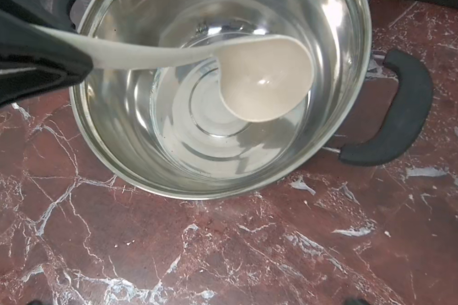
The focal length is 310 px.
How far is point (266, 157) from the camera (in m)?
0.335
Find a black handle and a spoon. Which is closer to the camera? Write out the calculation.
Black handle: at (396, 135), depth ≈ 19.8 cm
Spoon: at (265, 65), depth ≈ 28.1 cm
Comparison: 19.8 < 28.1
Closer: black handle
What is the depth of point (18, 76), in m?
0.129
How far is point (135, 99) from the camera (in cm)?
36.8
